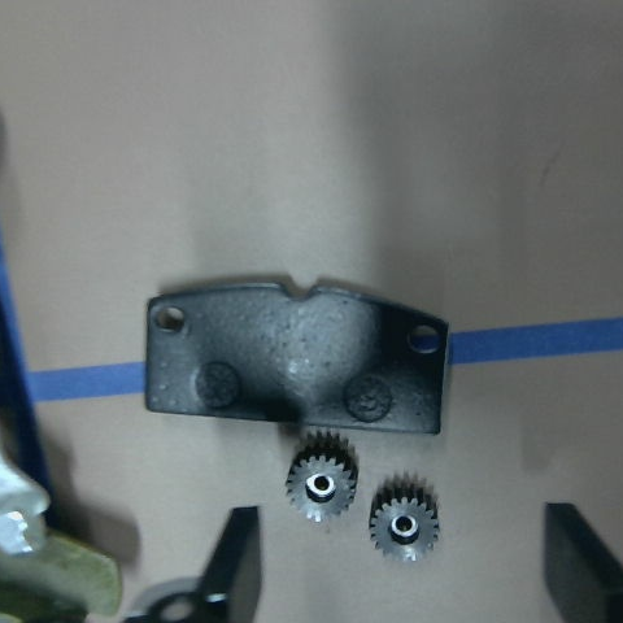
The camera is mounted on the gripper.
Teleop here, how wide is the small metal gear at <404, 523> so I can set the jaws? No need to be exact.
21 mm
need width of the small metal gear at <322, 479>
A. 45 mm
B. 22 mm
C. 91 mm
B
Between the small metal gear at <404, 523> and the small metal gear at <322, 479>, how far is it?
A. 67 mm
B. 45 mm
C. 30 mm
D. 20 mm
C
